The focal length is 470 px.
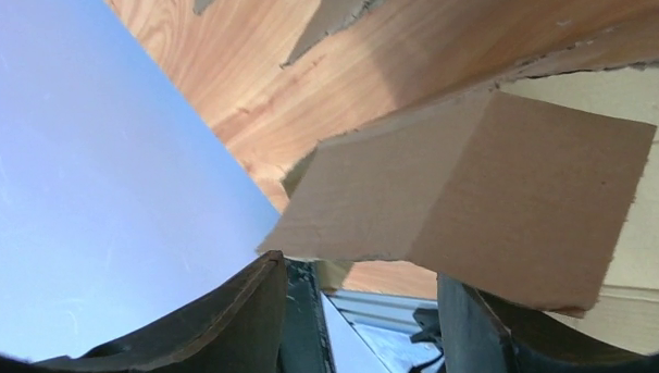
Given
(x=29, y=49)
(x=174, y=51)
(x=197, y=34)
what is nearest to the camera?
(x=197, y=34)

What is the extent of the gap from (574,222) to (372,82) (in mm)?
225

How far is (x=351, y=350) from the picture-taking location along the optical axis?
695 mm

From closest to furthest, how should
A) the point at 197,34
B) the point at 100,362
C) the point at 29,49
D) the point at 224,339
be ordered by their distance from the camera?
the point at 100,362, the point at 224,339, the point at 197,34, the point at 29,49

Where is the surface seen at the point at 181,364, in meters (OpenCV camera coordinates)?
(-0.021, 0.025, 0.066)

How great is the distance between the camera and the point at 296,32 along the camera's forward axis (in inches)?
13.30

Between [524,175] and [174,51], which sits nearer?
[524,175]

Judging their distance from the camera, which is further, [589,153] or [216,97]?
[216,97]

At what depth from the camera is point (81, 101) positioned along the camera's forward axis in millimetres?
567

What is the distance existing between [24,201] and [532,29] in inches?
21.29

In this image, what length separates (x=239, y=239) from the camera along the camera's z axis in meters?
0.63

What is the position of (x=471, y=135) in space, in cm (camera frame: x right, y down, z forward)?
(4.2, -1.5, 13.5)

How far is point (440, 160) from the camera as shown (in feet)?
0.45

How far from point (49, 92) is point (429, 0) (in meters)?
0.48

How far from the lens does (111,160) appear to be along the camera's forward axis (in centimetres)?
57.5

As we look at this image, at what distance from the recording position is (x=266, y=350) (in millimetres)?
118

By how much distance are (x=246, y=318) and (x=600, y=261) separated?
3.14 inches

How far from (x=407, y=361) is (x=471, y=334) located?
1.925 feet

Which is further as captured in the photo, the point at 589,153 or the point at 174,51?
the point at 174,51

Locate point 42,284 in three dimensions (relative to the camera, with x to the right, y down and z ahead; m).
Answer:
(-0.316, 0.109, 0.529)

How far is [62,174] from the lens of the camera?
550 mm

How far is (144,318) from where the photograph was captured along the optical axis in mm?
570

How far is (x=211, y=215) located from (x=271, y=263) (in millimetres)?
505
